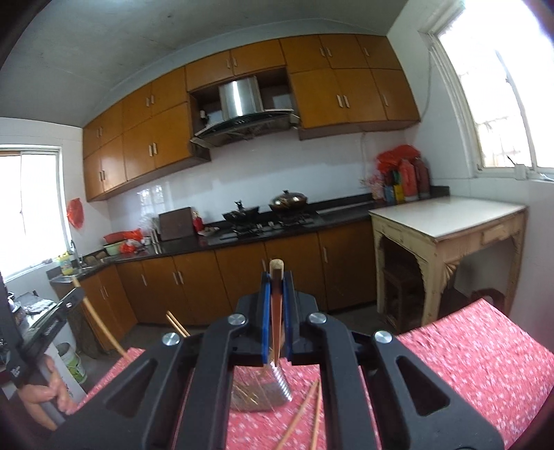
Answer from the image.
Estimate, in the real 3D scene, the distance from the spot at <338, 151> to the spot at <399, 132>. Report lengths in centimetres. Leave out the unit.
73.5
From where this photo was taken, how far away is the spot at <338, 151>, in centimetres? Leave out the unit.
187.5
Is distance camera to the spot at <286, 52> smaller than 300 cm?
yes
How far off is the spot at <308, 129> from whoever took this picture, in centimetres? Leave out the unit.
154.8
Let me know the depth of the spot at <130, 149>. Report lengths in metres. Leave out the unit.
1.621
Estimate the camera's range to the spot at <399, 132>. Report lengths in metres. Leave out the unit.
1.784
